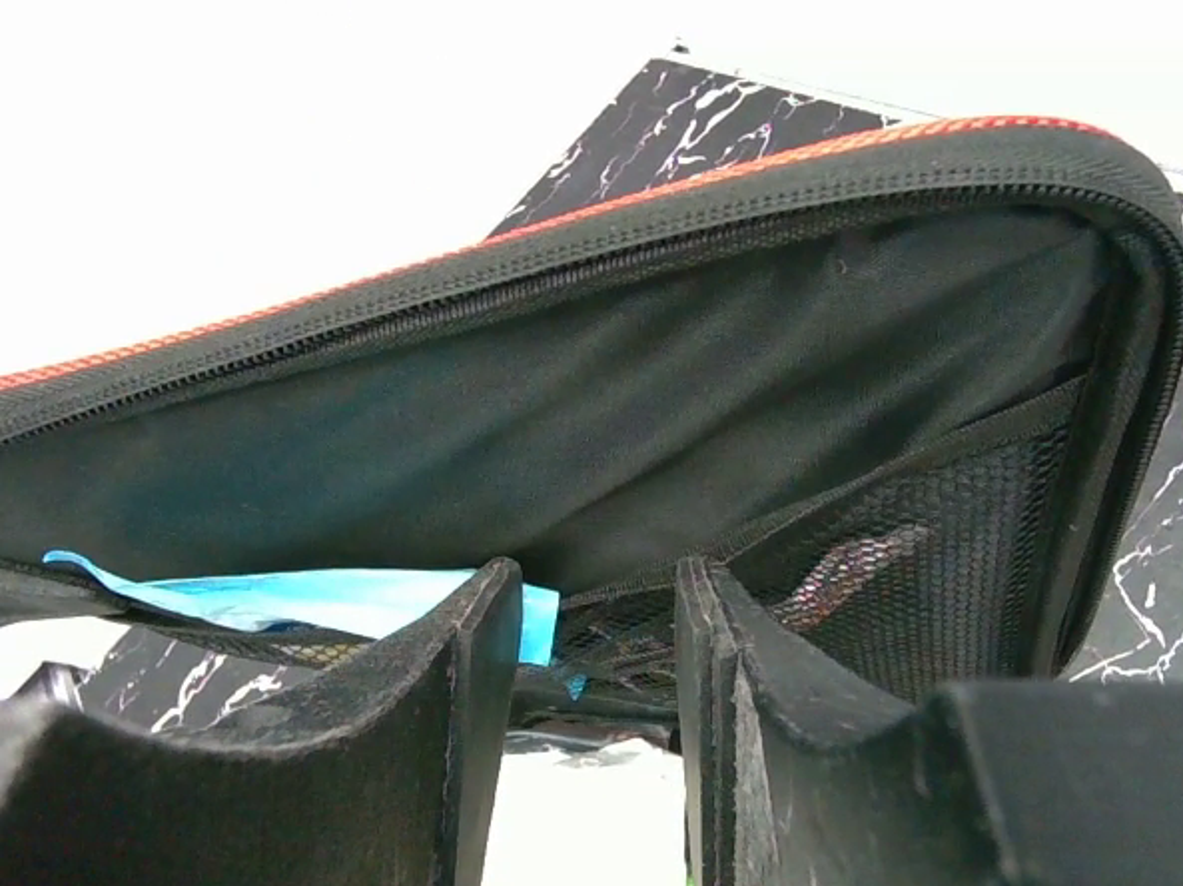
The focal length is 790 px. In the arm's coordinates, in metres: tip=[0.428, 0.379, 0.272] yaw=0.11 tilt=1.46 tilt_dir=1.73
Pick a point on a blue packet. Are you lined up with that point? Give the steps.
Blue packet: pixel (370, 603)
Going straight down, the gripper lands at: (863, 798)
Offset right in the image ≈ -0.049 m
Offset up in the image ≈ 0.000 m
Image right, in the arm's axes = (cos(yaw), sin(yaw)) = (cos(0.11), sin(0.11)) = (0.994, 0.110)
Image up, in the arm's axes = (-sin(yaw), cos(yaw)) = (-0.110, 0.994)
Move = offset right · image right + offset up · image up = -0.049 · (0.994, 0.110) + 0.000 · (-0.110, 0.994) = (-0.049, -0.005) m
Goal = tip + move = (0.428, 0.379) + (-0.049, -0.005) = (0.379, 0.374) m
Distance to move = √((-0.049)² + (-0.005)²) = 0.049 m
Lined up (within 0.02 m)? 0.049 ≥ 0.02, so no
